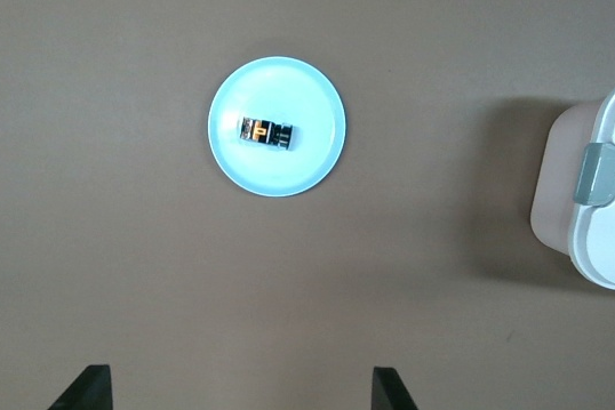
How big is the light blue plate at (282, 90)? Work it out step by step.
Physical size ≈ 18.5 cm
Edge pixels: (277, 57), (277, 195)
Size in pixels = 195 - 57 = 138 px
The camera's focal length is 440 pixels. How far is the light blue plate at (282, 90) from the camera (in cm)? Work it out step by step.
Distance from the camera = focal length × physical size / size in pixels = 440 × 18.5 / 138 = 59.0 cm
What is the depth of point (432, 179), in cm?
61.9
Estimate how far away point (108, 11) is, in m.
0.599
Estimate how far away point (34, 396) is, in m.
0.692
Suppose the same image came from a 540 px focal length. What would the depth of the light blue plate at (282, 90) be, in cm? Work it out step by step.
Distance from the camera = focal length × physical size / size in pixels = 540 × 18.5 / 138 = 72.4 cm
